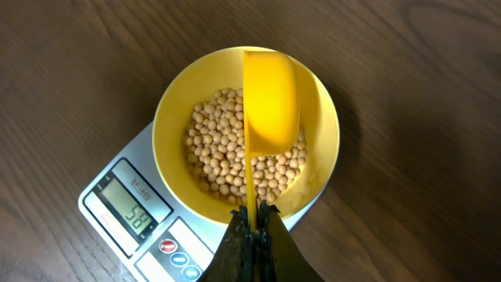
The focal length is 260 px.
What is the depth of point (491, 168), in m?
0.232
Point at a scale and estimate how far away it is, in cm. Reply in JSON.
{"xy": [162, 240], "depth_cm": 20.8}
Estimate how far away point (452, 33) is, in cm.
26.7
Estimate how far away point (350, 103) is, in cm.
25.2
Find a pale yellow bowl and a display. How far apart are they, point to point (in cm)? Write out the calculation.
Pale yellow bowl: pixel (213, 74), depth ≈ 18.9 cm
Display: pixel (138, 219), depth ≈ 21.4 cm
Gap across the image ≈ 13.4 cm
Depth gap = 21.4 - 18.9 = 2.5 cm
Straight-line distance = sqrt(gap across the image^2 + depth gap^2) = sqrt(13.4^2 + 2.5^2) = 13.6 cm
